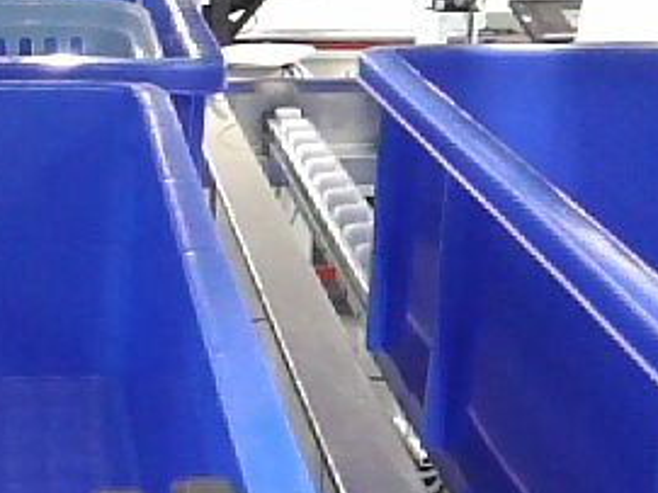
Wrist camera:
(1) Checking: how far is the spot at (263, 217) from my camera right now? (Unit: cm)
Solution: It's roughly 82.0 centimeters from the lens.
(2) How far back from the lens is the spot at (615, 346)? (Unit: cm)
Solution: Maybe 40.2 centimeters.
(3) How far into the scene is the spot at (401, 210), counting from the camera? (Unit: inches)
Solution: It's roughly 24.0 inches from the lens.
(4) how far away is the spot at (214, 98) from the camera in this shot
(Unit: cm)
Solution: The spot at (214, 98) sits about 106.3 centimeters away.
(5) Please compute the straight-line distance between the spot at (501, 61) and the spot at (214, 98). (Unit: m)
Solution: Roughly 0.465 meters in a straight line.
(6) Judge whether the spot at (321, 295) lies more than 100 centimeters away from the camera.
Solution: no
